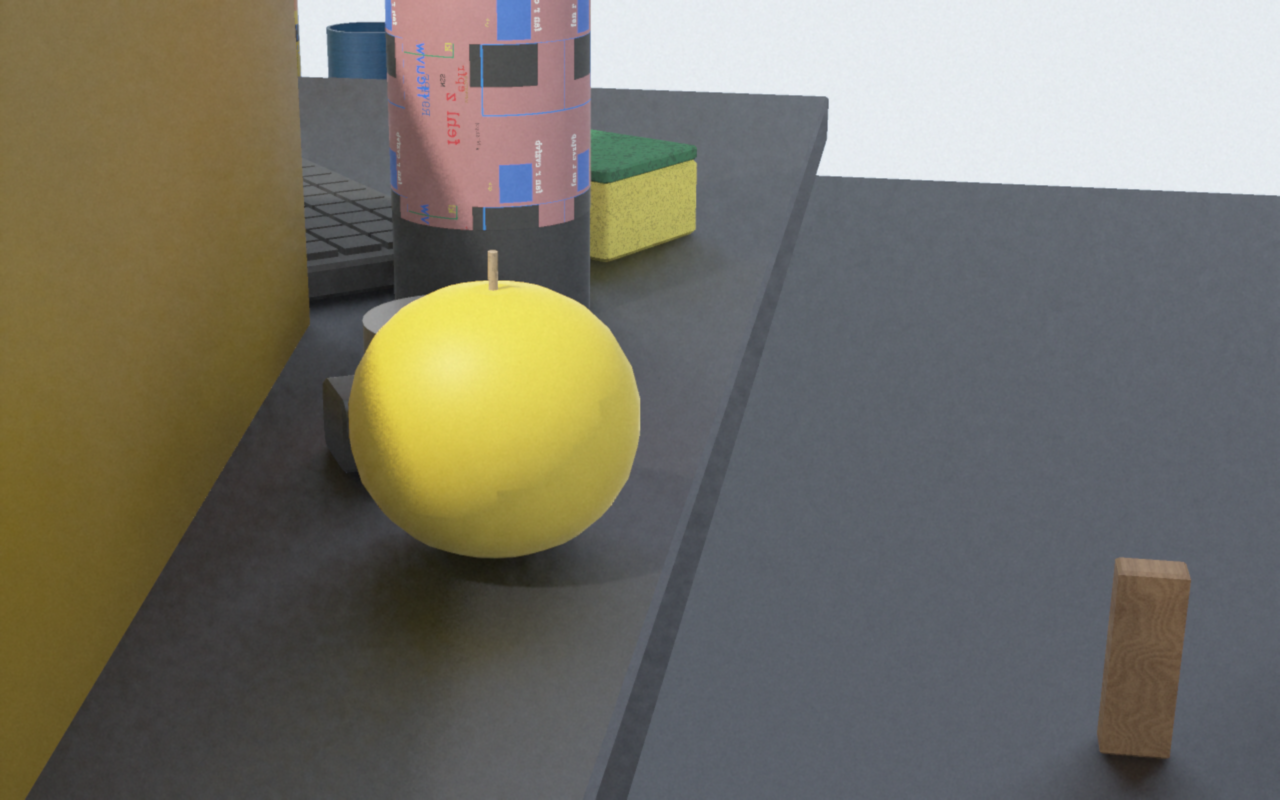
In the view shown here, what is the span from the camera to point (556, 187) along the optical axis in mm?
677

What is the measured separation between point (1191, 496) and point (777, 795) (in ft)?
3.685

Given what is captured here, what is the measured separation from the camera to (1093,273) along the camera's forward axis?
13.343 ft

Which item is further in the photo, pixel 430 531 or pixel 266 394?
pixel 266 394

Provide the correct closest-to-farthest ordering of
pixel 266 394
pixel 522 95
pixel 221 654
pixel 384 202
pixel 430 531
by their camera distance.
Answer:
pixel 221 654 < pixel 430 531 < pixel 266 394 < pixel 522 95 < pixel 384 202

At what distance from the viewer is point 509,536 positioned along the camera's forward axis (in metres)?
0.469

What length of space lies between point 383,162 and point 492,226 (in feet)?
1.043

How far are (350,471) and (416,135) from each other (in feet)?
0.549

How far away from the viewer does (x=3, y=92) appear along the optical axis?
1.182ft

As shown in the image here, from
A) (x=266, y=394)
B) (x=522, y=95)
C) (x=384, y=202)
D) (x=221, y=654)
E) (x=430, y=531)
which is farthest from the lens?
(x=384, y=202)

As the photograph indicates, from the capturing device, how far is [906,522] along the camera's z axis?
8.943 feet

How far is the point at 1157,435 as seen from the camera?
3.091m

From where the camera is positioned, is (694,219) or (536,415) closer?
(536,415)

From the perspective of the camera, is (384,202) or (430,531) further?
(384,202)

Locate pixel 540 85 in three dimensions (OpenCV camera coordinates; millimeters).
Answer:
(-36, -113, 660)

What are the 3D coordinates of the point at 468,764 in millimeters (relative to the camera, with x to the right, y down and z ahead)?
(-37, 78, 393)

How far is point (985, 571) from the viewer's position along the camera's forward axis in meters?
2.564

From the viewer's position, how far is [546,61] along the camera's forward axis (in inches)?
25.94

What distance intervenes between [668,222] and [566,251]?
0.133 metres

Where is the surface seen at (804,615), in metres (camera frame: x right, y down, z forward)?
(0.217, 0.284, 2.426)

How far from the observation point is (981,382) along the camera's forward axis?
10.973 ft

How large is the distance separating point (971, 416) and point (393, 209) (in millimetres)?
2565

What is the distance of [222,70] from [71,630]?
0.668 feet
